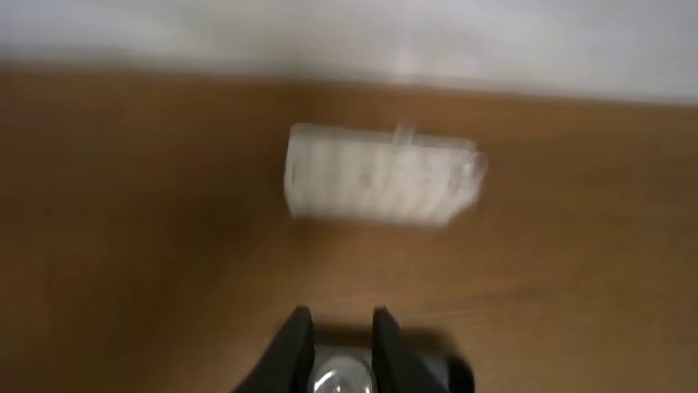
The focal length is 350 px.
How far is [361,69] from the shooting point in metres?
0.45

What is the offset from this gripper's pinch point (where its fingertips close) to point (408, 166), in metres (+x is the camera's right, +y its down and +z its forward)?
(0.062, -0.066, 0.241)

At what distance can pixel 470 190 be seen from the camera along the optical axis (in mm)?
337

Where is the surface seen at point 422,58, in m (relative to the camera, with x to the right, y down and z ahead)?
(0.097, -0.170, 0.430)

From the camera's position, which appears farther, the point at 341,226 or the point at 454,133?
the point at 454,133

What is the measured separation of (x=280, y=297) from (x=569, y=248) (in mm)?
341

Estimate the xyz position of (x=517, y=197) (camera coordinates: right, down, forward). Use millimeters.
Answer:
(215, -1, 433)

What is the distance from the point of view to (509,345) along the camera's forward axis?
37.4 centimetres

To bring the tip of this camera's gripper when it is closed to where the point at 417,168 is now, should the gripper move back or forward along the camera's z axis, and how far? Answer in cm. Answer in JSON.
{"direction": "forward", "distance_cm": 24.1}

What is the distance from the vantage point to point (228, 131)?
439mm

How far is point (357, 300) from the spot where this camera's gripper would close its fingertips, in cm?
29.3

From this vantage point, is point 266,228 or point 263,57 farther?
point 263,57

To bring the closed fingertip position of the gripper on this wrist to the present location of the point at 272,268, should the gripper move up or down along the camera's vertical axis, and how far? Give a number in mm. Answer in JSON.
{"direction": "down", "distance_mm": 41}

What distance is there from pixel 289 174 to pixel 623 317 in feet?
1.32

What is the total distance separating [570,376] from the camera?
0.37 meters

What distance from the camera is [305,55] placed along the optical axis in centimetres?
43.2

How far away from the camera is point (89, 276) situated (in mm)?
371

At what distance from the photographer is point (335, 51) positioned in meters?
0.43

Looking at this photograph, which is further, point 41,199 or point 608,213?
point 608,213

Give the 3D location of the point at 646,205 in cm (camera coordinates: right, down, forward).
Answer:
(38.2, 1.0, 44.0)

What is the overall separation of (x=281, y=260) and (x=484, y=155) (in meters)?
0.28

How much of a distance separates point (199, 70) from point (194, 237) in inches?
8.96

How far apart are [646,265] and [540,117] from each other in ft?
0.72

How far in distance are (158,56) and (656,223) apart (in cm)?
65.8

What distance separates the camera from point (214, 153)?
428 millimetres
